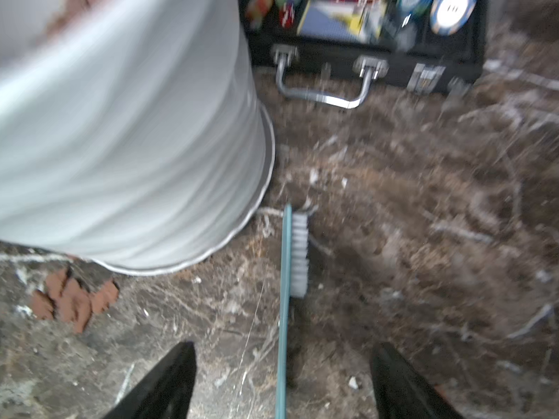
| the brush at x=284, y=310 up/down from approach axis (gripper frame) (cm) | 5.6 down |
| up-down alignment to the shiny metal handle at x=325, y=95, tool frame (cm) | 8.4 up |
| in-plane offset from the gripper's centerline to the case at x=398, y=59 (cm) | 11.5 to the right and 11.4 up |
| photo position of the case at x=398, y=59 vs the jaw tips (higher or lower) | higher |
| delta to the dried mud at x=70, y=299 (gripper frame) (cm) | 19.6 to the left, 7.3 down and 9.9 forward |
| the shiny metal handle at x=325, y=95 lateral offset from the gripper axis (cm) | 4.8 to the right |
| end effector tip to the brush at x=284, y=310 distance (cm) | 9.2 |
